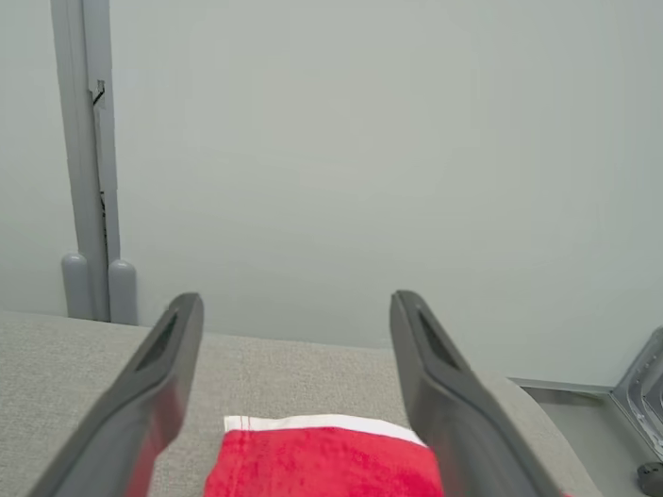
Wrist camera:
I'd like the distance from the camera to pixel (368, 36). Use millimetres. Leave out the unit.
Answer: 592
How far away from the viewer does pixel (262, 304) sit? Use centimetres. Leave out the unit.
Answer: 77.0
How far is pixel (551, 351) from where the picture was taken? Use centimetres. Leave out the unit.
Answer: 88.6
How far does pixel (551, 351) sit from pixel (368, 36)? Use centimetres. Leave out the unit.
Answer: 64.9
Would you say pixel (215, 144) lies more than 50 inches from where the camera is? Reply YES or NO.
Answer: NO
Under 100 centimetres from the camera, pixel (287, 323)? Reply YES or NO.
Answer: YES
